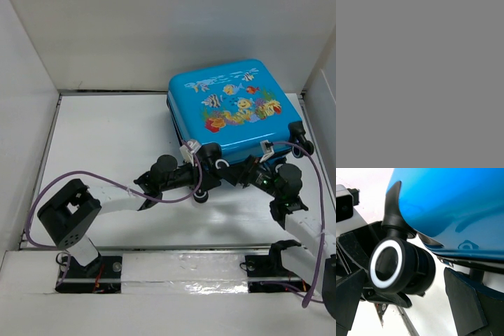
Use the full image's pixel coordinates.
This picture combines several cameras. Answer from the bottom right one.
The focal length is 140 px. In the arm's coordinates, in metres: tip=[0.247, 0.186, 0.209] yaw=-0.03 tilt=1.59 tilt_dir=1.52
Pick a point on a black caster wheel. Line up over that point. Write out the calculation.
Black caster wheel: at (385, 264)
Spot straight below the gripper: (402, 268)
Offset right in the picture ~ 0.006 m (measured parallel to the ground, though from here the point appears left of the landing spot)
Offset up in the picture ~ -0.007 m (measured parallel to the ground, though from here the point appears above the landing spot)
Picture right, in the arm's axes = (cos(yaw), sin(yaw)) = (cos(-0.03), sin(-0.03)) = (1.000, -0.030)
Picture up, in the arm's axes = (-sin(yaw), cos(yaw)) = (0.030, 1.000)
Move = offset right * picture right + offset up * picture up = 0.006 * (1.000, -0.030) + (-0.007) * (0.030, 1.000) = (0.006, -0.007) m
New position = tip + move = (0.247, 0.186) + (0.006, -0.007) = (0.253, 0.179) m
Distance to move = sqrt(0.006**2 + (-0.007)**2) = 0.009 m
Lined up before the move (within 0.02 m)? 0.009 < 0.02, so yes
